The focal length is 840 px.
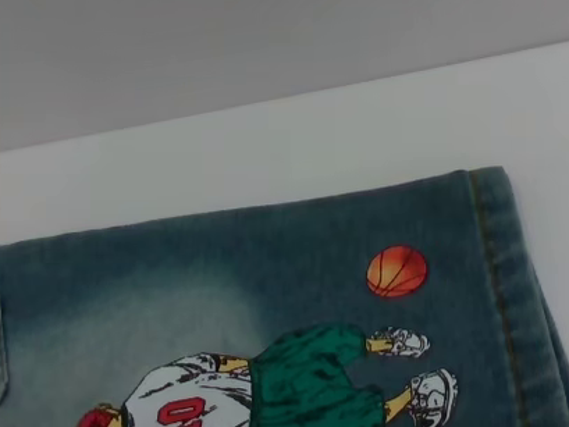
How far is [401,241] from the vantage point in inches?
15.15

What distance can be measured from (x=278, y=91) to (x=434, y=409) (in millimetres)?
236

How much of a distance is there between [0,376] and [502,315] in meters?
0.24

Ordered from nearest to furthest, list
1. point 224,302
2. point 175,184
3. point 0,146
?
point 224,302, point 175,184, point 0,146

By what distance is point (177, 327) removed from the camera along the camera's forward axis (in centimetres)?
39.9

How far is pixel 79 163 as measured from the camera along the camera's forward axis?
0.53m

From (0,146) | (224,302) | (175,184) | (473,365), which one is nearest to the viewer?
(473,365)

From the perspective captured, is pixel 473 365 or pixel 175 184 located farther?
pixel 175 184

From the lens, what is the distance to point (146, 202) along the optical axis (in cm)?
48.1

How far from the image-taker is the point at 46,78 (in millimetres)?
507

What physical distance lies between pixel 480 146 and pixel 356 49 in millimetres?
96

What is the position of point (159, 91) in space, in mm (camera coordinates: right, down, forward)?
(-75, -74, 507)

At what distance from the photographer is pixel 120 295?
0.42 metres

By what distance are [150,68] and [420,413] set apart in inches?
10.47

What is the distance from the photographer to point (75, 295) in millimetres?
435

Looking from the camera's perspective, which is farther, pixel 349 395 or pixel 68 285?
pixel 68 285

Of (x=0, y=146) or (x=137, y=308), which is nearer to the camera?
(x=137, y=308)

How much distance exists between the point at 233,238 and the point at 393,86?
133 millimetres

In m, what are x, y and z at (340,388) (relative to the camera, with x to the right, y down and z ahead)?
(0.023, 0.071, 0.346)

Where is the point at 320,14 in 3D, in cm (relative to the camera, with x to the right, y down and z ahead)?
(1.9, -10.7, 44.9)

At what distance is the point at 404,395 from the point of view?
33.4 cm

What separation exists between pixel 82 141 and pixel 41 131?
0.086 feet

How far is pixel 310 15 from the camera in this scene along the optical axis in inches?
17.72
